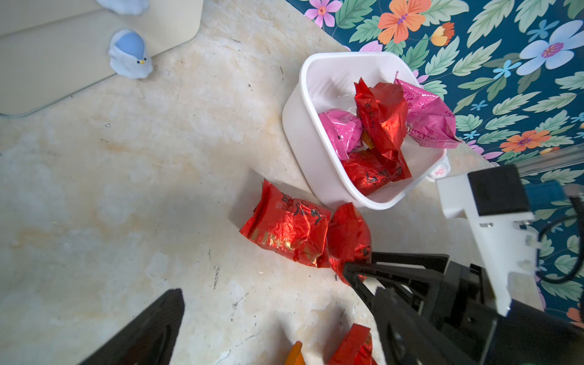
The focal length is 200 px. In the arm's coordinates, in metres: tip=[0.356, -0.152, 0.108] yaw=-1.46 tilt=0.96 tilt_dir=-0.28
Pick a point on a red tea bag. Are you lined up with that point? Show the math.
Red tea bag: at (370, 169)
Going straight down, the gripper lands at: (229, 286)
Gap right in the image ≈ 0.144 m
Gap up in the image ≈ 0.117 m
Image right, in the arm's axes = (cos(yaw), sin(yaw)) = (cos(-1.46), sin(-1.46)) = (0.111, -0.994)
Image up, in the arm's axes = (-sin(yaw), cos(yaw)) = (0.994, 0.111)
Move = gap right × image right + gap up × image up = 0.144 × (0.111, -0.994) + 0.117 × (0.994, 0.111) = (0.132, -0.130) m
Goal = tip + move = (0.356, -0.152) + (0.132, -0.130) = (0.488, -0.282) m
Length of the move = √(0.132² + (-0.130)²) = 0.185 m
Lined up (within 0.02 m)? 0.185 ≥ 0.02, so no
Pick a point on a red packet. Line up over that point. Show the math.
Red packet: at (286, 227)
Going straight down, the gripper lands at: (229, 286)
Gap right in the image ≈ 0.035 m
Gap up in the image ≈ 0.044 m
Image right, in the arm's axes = (cos(yaw), sin(yaw)) = (cos(-1.46), sin(-1.46)) = (0.111, -0.994)
Image up, in the arm's axes = (-sin(yaw), cos(yaw)) = (0.994, 0.111)
Move = gap right × image right + gap up × image up = 0.035 × (0.111, -0.994) + 0.044 × (0.994, 0.111) = (0.048, -0.030) m
Goal = tip + move = (0.356, -0.152) + (0.048, -0.030) = (0.404, -0.182) m
Length of the move = √(0.048² + (-0.030)²) = 0.057 m
Lined up to begin with (within 0.02 m)? 0.057 ≥ 0.02, so no
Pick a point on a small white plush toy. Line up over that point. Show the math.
Small white plush toy: at (130, 62)
Going straight down, the gripper lands at: (229, 286)
Gap right in the image ≈ -0.101 m
Gap up in the image ≈ 0.150 m
Image right, in the arm's axes = (cos(yaw), sin(yaw)) = (cos(-1.46), sin(-1.46)) = (0.111, -0.994)
Image up, in the arm's axes = (-sin(yaw), cos(yaw)) = (0.994, 0.111)
Move = gap right × image right + gap up × image up = -0.101 × (0.111, -0.994) + 0.150 × (0.994, 0.111) = (0.138, 0.117) m
Goal = tip + move = (0.356, -0.152) + (0.138, 0.117) = (0.494, -0.035) m
Length of the move = √(0.138² + 0.117²) = 0.181 m
Lined up to begin with (within 0.02 m)? 0.181 ≥ 0.02, so no
